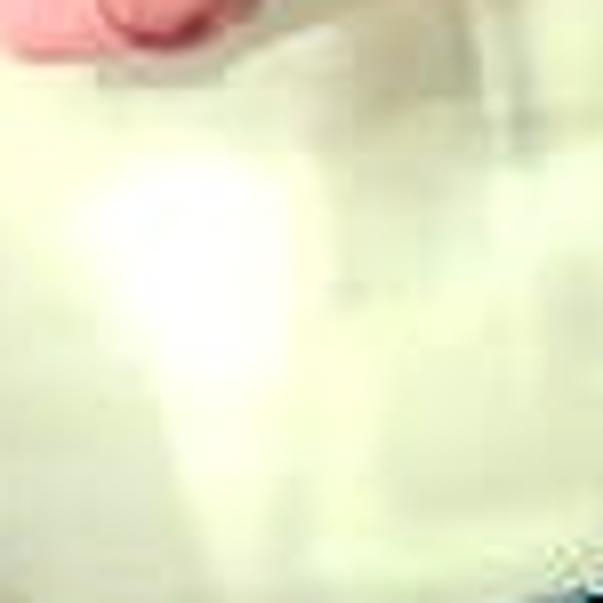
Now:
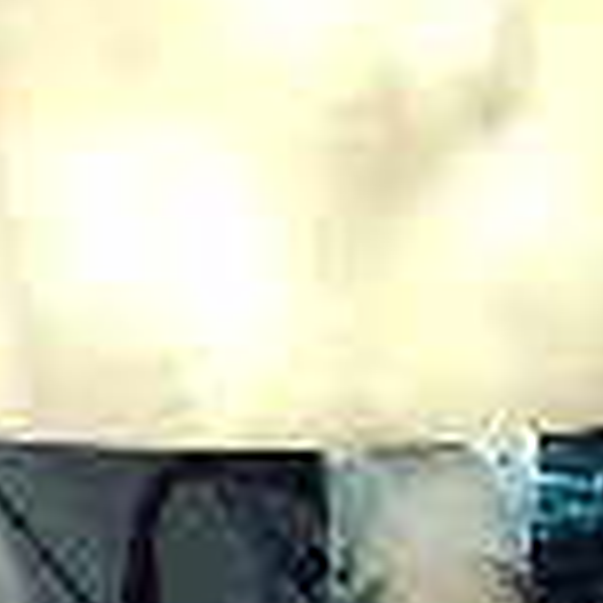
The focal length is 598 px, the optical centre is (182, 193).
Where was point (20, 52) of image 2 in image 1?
out of view
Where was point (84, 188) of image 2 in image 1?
[56, 389]
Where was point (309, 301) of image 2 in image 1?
[329, 490]
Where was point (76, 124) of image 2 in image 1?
[32, 321]
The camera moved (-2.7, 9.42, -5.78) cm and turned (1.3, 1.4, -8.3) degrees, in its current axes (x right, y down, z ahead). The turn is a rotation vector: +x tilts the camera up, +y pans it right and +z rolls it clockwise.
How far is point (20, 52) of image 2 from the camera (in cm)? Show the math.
In image 1: out of view, so can't triangulate
Estimated depth: about 33.3 cm
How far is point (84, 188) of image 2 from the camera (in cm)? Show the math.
In image 1: (56, 389)
Lens distortion: too large to triangulate
Estimated depth: about 33.6 cm
